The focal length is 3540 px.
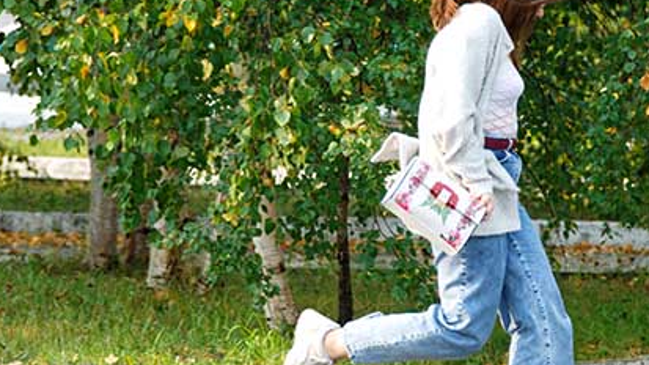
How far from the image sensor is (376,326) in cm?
1261

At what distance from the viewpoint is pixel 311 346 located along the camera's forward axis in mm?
12840

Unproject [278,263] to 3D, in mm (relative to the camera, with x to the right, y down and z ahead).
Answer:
(-266, 473, 20690)

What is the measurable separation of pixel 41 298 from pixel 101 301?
1.65 ft

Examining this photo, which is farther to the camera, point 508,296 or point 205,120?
point 205,120

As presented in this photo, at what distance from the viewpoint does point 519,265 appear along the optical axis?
1232cm

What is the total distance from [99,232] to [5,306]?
207 inches

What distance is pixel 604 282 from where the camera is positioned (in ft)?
94.0

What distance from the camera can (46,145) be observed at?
2282 inches

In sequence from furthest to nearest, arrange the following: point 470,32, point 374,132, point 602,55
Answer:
point 602,55, point 374,132, point 470,32

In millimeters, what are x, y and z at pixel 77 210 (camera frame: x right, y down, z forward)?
(-2575, 287, 36976)

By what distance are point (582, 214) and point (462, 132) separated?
77.2 ft

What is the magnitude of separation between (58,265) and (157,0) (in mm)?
11494

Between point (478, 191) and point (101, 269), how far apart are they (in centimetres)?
1604

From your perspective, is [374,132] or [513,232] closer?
[513,232]

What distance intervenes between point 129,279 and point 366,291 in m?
1.97

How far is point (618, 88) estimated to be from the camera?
18430mm

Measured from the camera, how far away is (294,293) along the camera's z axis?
2525cm

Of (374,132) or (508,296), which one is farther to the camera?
(374,132)

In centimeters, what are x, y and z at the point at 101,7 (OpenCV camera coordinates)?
(-111, -87, 1770)

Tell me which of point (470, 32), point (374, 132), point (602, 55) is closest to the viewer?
point (470, 32)

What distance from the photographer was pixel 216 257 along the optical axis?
1883cm

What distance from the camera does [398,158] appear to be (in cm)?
1249
